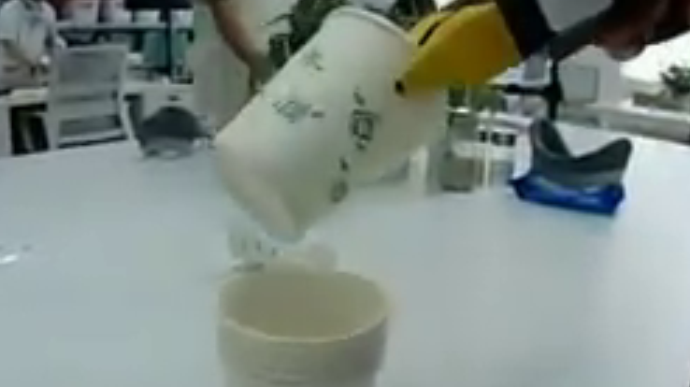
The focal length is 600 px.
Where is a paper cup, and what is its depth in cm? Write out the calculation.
Position in the image: (332, 124)
Endpoints: (246, 210), (411, 45)
Span in pixels = sqrt((411 - 246)^2 + (210 - 45)^2) = 233 px
Actual span: about 9.2 cm
Distance from the camera = focal length * actual span / span in pixels = 600 * 9.2 / 233 = 23.7 cm
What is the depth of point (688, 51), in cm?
403.8
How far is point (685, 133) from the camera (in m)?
2.747
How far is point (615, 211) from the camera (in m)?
0.780
